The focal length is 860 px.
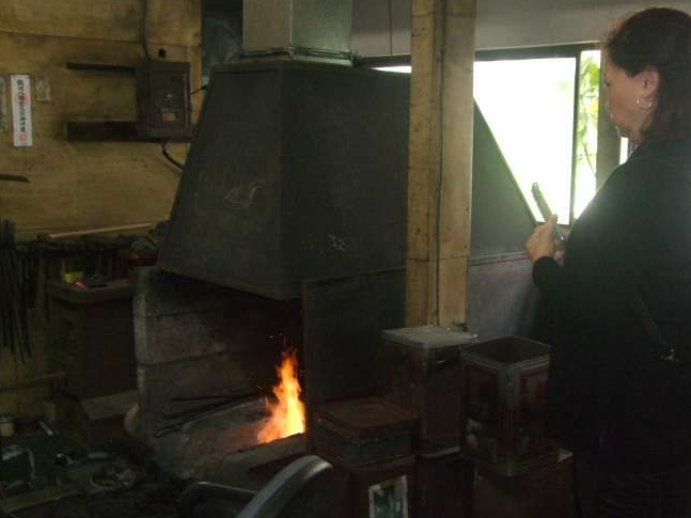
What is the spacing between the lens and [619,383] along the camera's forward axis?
1.71 metres

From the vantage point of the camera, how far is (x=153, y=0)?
5.36 meters

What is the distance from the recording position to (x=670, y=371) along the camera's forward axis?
1678 mm

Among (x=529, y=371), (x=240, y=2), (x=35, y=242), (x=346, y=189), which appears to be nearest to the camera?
(x=529, y=371)

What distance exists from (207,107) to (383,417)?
5.59 ft

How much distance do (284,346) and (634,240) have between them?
2.92 metres

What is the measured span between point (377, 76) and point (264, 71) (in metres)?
0.53

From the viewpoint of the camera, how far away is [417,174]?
3.31 meters

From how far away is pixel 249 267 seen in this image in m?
3.52

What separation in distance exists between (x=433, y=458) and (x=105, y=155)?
3.01 meters

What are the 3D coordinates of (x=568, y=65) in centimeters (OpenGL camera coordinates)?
(137, 118, -523)

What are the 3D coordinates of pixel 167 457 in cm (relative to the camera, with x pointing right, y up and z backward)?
(-83, -92, -400)

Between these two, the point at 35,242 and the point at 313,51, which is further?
the point at 35,242

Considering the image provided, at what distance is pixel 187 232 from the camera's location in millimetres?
3943

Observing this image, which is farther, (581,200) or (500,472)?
(581,200)

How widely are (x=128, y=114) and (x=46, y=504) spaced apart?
8.53 feet

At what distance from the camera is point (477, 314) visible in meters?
3.99

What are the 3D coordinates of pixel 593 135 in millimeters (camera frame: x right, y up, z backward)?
(1516, 758, -5218)

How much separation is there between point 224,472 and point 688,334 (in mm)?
2511

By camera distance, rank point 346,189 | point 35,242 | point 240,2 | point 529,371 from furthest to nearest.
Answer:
point 240,2 > point 35,242 > point 346,189 > point 529,371

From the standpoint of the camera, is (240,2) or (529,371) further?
(240,2)

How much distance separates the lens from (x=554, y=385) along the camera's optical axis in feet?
5.99

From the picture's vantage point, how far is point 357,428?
10.1 feet
